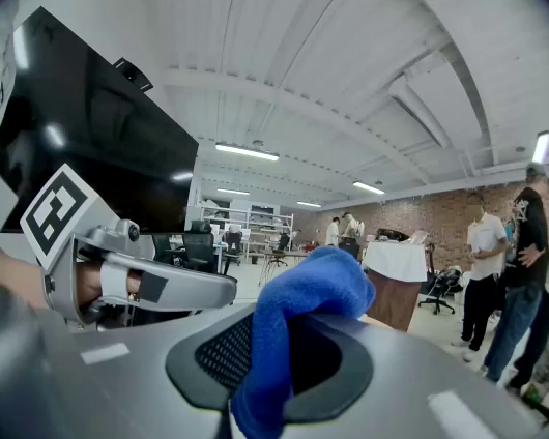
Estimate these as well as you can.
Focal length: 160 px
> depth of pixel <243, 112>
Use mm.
Approximately 2260 mm
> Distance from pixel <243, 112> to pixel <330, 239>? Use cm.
Approximately 351.9 cm
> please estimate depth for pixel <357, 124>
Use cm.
Approximately 217.1 cm
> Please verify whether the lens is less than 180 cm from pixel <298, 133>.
No
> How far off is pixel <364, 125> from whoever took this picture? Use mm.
Approximately 2183 mm
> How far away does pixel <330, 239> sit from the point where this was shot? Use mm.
Approximately 4029 mm
